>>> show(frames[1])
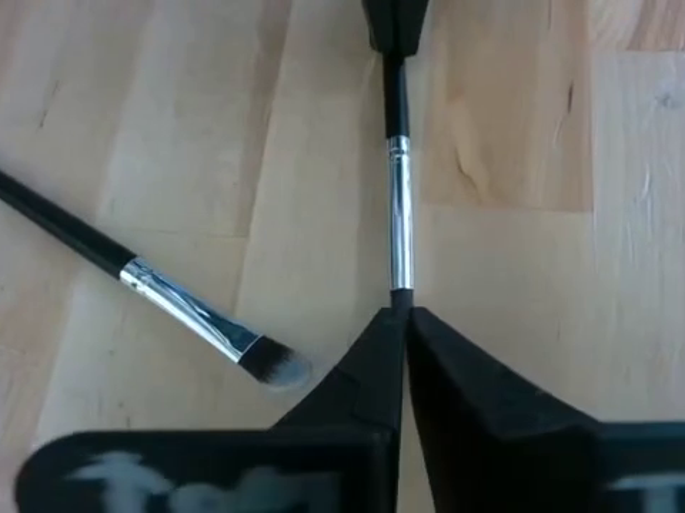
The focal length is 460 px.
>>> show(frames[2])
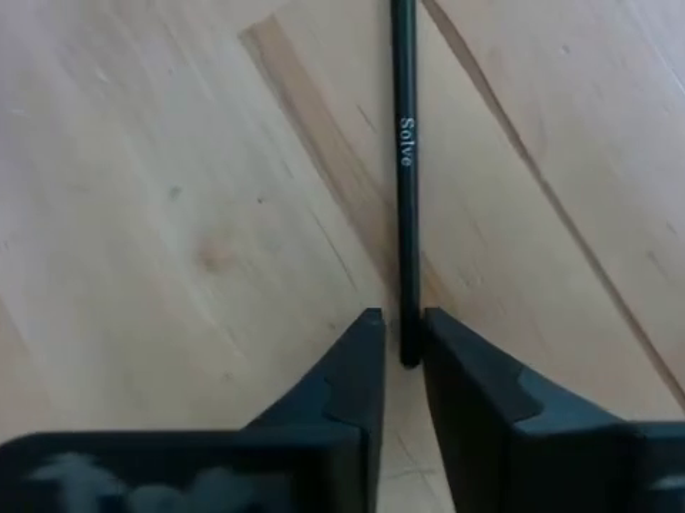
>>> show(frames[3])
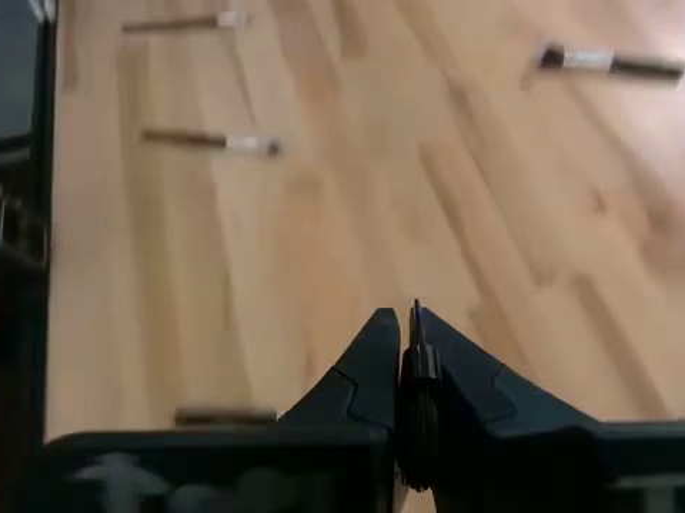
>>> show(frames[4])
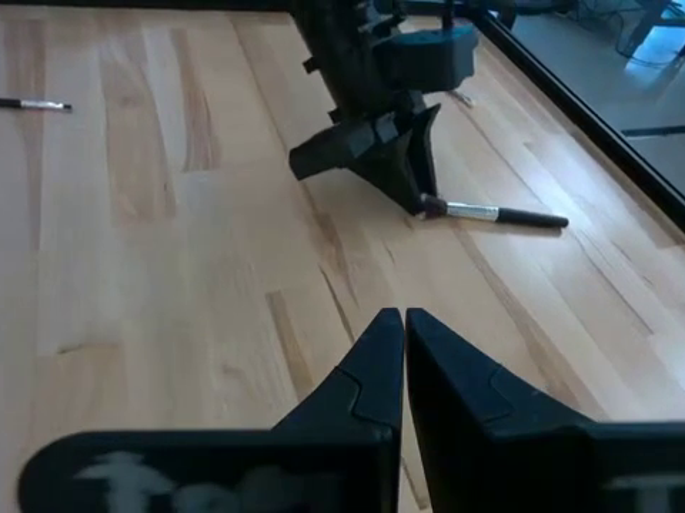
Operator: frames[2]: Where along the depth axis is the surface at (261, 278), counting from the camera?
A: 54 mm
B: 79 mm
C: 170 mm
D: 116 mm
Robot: D
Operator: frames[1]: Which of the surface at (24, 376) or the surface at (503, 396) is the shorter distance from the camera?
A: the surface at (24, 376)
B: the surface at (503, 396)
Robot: B
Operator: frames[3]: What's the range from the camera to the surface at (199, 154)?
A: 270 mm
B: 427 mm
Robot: B
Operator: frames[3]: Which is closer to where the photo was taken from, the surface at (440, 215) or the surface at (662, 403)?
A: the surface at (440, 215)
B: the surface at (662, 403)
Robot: B
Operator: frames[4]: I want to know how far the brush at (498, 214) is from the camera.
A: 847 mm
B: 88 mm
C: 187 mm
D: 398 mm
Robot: D
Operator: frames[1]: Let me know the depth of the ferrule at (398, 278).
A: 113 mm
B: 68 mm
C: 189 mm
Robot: A
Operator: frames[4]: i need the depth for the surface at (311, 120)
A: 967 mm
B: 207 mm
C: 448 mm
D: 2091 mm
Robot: C
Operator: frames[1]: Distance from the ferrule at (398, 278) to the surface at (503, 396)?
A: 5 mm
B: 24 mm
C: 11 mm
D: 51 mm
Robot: D
